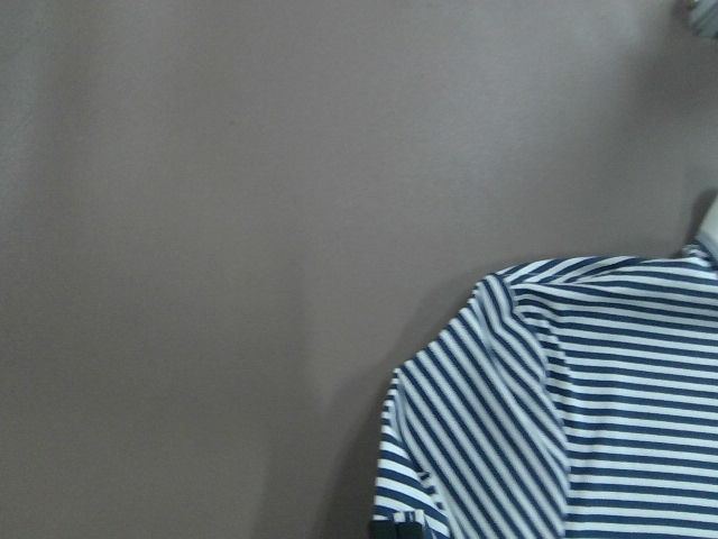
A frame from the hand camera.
estimated 3D distance, pixel [206, 122] to pixel [147, 401] (cm) = 13.7
closer to camera (pixel [696, 440] vs pixel [494, 23]) = pixel [696, 440]
lens-to-pixel [206, 122] distance (cm) = 26.2
camera depth of pixel [240, 345] (cm) = 23.6
spatial distance pixel [696, 440] to pixel [240, 345] (cm) = 22.6
